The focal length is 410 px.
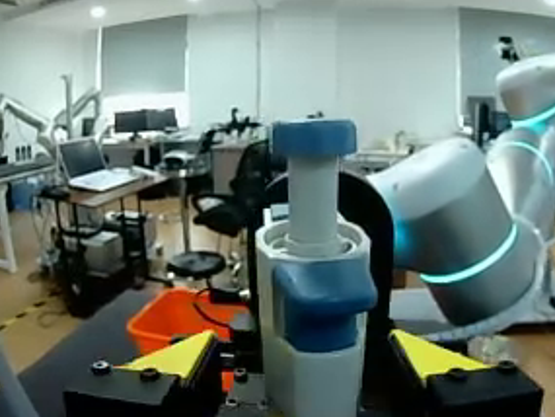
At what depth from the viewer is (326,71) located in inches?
196.36

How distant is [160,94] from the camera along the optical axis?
5623mm

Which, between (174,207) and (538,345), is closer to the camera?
(538,345)

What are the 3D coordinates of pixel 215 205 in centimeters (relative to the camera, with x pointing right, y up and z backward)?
(-37.3, 1.5, -246.5)

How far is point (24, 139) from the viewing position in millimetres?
4287

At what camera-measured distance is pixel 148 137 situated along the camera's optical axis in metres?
5.603

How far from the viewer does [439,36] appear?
4.713m

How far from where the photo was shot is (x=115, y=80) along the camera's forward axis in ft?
18.730

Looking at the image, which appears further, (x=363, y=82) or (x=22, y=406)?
(x=363, y=82)

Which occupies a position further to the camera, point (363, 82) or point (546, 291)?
point (363, 82)

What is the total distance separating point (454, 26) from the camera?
15.206 feet

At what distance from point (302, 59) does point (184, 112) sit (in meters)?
1.833

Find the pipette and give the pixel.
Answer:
[310,340]

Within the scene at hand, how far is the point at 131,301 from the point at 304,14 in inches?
192.13

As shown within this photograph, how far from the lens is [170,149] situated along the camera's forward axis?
17.530ft

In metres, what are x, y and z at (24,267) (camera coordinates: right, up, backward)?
(-2.010, -0.499, -2.820)

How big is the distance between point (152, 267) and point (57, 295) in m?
0.745

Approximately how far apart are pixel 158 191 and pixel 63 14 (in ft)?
9.081
